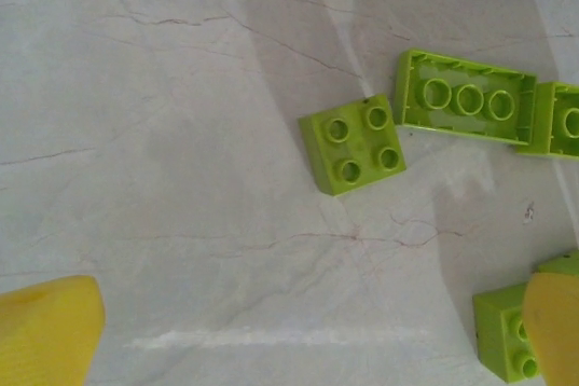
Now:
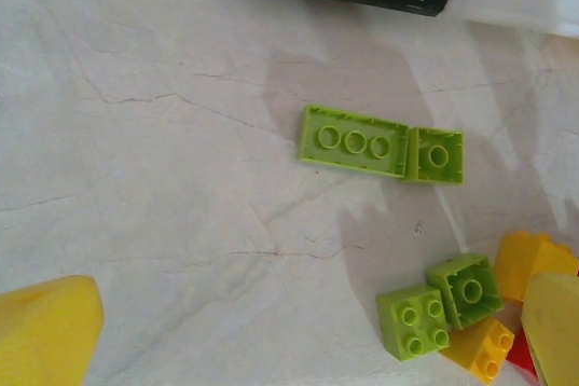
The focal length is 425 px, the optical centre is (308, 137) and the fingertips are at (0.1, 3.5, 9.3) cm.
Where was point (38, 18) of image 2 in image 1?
out of view
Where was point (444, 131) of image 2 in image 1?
out of view
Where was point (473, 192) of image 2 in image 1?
out of view
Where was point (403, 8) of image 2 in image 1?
out of view
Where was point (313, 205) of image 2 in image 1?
[403, 177]
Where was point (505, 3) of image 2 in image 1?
out of view
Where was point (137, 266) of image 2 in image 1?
[177, 247]
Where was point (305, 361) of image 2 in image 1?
[382, 373]
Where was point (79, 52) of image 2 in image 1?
out of view
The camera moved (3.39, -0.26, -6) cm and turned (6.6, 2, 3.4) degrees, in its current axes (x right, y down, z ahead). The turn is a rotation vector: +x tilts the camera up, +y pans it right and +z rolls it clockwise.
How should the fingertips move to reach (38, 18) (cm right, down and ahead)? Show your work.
In image 1: out of view, so can't triangulate
Depth by eye ≈ 21.5 cm
Right of the camera ≈ -13.9 cm
Down from the camera ≈ -6.1 cm
Offset = (right, down, depth) - fingertips = (-13.9, -6.1, 21.5) - (0.1, 3.5, 9.3) = (-14.0, -9.6, 12.2) cm
Would closing now pinch that exact spot? no
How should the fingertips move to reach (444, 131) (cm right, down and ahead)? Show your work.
In image 1: out of view, so can't triangulate
Depth by eye ≈ 24.7 cm
Right of the camera = (x - centre x) * depth / focal length = (444 - 308) * 24.7 / 425 = 7.9 cm
Down from the camera = (y - centre y) * depth / focal length = (131 - 137) * 24.7 / 425 = -0.3 cm
Offset = (right, down, depth) - fingertips = (7.9, -0.3, 24.7) - (0.1, 3.5, 9.3) = (7.8, -3.8, 15.4) cm
Would closing now pinch that exact spot? no
